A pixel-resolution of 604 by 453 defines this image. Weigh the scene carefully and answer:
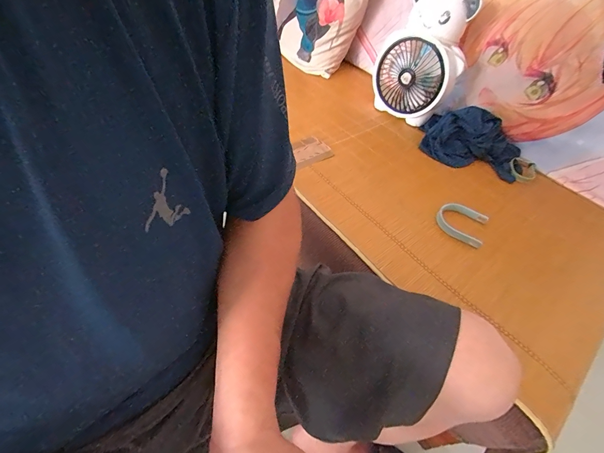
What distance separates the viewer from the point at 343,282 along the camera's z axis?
1.304ft

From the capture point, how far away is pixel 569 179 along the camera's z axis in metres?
0.738

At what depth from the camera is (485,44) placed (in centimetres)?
78.0

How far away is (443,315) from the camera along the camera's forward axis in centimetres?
34.8

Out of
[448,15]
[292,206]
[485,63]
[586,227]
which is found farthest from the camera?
[485,63]

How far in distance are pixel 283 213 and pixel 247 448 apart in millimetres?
212

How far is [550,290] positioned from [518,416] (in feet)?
0.789

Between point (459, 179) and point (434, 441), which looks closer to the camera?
point (434, 441)

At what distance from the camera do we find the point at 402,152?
808 mm

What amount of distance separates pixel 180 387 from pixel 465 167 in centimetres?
78.1

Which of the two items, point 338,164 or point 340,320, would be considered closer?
point 340,320

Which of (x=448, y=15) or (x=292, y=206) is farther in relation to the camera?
(x=448, y=15)

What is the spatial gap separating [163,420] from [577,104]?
95.3 centimetres

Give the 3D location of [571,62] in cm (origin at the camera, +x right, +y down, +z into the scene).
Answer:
(57.2, -34.9, 64.3)

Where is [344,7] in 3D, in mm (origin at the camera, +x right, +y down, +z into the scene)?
(127, -652, 901)

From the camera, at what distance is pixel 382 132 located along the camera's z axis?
85.9cm

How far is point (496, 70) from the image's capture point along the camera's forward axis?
78.2 centimetres

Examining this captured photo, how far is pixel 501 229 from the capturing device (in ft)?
2.036

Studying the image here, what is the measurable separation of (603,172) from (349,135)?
58.9 cm

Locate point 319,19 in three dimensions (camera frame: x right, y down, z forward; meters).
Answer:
(0.055, -0.659, 0.963)

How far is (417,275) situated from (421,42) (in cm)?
60.8

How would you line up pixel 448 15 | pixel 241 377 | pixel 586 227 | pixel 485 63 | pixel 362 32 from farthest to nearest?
pixel 362 32 → pixel 485 63 → pixel 448 15 → pixel 586 227 → pixel 241 377

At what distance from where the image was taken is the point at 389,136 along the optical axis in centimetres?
84.8
